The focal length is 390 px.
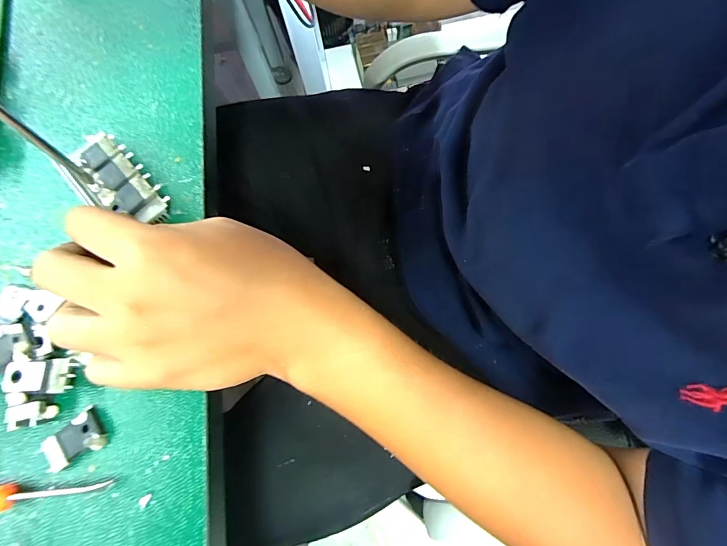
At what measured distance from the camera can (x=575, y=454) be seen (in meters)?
0.229

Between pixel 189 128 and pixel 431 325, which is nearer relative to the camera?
pixel 189 128

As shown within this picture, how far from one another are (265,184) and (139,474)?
0.309 m

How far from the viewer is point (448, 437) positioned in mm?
204

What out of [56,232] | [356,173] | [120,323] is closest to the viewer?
[120,323]

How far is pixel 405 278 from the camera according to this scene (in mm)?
409

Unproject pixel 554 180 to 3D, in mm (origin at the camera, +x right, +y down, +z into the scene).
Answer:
(125, -60, 256)

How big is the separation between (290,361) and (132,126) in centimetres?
18.4

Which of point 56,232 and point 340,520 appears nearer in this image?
point 56,232

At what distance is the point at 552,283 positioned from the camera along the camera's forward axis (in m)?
0.259

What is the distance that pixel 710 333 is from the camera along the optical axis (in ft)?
0.600

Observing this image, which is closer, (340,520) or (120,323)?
(120,323)

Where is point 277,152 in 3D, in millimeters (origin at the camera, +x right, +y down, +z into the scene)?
(-95, -133, 432)

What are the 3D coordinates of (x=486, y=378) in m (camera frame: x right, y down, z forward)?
(0.112, 0.096, 0.358)

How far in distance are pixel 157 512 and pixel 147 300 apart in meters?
0.102

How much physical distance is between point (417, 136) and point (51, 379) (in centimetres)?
36.1

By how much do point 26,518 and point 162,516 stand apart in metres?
0.068

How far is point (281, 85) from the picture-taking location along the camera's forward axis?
121.0 cm

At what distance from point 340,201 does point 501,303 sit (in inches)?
8.59

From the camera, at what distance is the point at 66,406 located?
0.201 meters

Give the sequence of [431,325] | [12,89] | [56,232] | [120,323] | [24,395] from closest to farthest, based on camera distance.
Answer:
[120,323]
[24,395]
[56,232]
[12,89]
[431,325]

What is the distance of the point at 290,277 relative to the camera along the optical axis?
18.8cm

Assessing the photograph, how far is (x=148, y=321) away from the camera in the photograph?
165 millimetres
